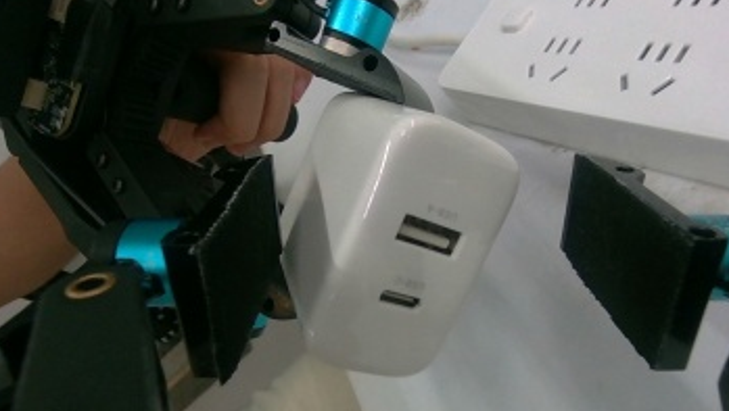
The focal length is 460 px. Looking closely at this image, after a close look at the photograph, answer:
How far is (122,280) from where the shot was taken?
0.228 ft

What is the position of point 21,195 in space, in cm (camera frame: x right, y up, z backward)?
(-18.3, 0.6, -25.1)

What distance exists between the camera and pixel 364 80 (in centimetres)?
12.1

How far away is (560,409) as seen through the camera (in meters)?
0.15

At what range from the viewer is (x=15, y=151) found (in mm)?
144

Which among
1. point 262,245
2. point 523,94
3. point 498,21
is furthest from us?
point 498,21

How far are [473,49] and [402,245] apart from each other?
0.516 ft

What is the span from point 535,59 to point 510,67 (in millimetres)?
12

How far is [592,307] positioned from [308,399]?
0.31m

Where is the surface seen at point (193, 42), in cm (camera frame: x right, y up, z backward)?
(-5.0, 4.8, -13.6)

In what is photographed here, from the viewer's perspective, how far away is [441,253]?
4.21 inches

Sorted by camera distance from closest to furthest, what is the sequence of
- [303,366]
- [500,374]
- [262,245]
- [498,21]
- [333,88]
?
[262,245] → [500,374] → [498,21] → [333,88] → [303,366]

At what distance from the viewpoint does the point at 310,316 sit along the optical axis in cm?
11.2

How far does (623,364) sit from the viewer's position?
5.64 inches

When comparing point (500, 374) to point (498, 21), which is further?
point (498, 21)

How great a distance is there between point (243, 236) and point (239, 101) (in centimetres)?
11.1

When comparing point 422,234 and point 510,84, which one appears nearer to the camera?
point 422,234

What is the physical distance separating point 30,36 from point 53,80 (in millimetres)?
13

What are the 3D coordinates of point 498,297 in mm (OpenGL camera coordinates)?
(55, -38, -185)

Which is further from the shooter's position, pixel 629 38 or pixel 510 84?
pixel 510 84

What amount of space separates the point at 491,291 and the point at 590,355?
0.153 ft

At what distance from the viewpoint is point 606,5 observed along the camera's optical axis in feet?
0.60

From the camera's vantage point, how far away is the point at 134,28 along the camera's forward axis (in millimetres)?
139
